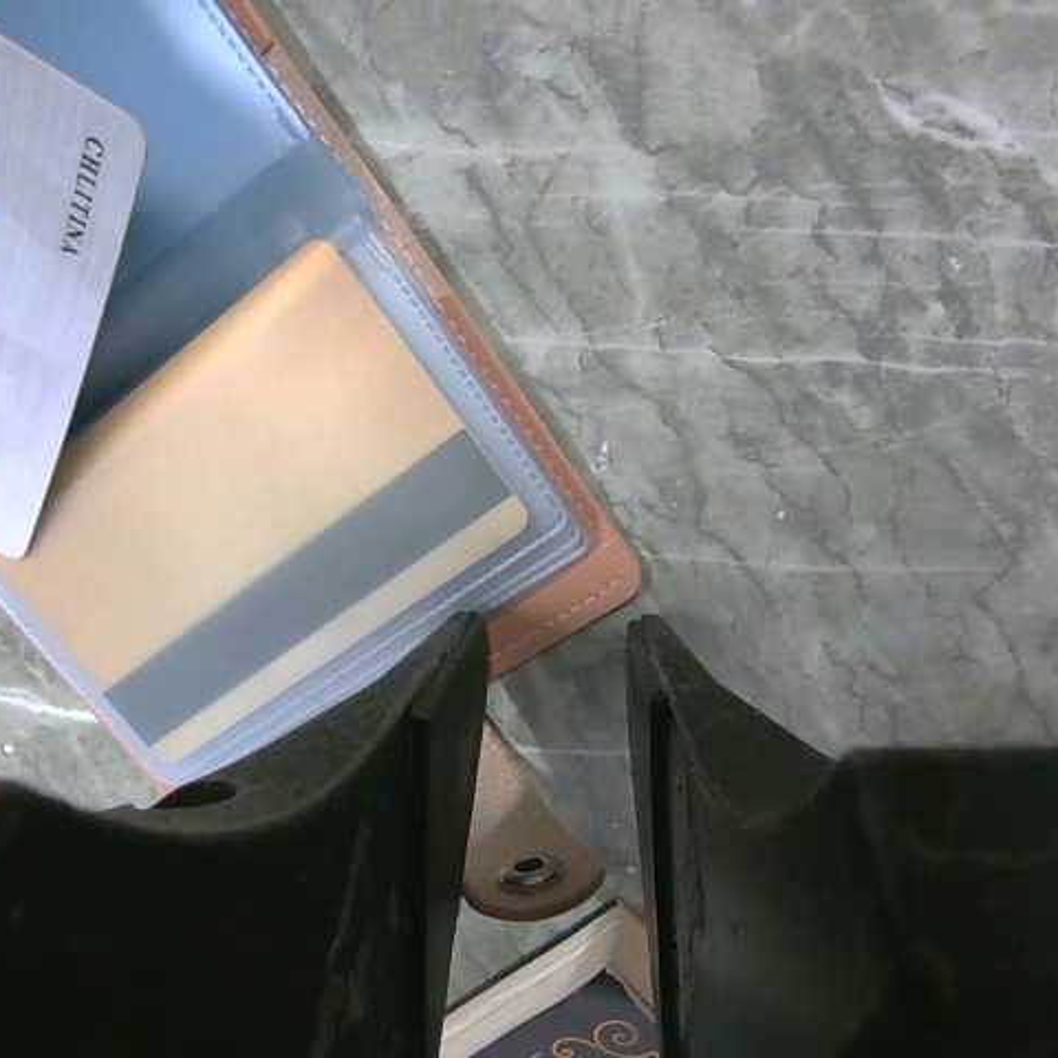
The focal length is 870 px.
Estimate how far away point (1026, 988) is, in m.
0.029
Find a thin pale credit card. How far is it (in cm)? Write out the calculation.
Location: (289, 486)
Opposite edges: (141, 389), (339, 657)
Apparent size = √((339 - 141)² + (657 - 389)²) = 333 px
Actual size ≈ 5.4 cm
Distance = focal length × actual size / apparent size = 870 × 5.4 / 333 = 14.1 cm
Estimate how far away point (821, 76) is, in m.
0.124
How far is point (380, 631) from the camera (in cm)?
14.7
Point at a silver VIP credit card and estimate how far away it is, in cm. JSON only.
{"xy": [1, 166], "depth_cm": 11.2}
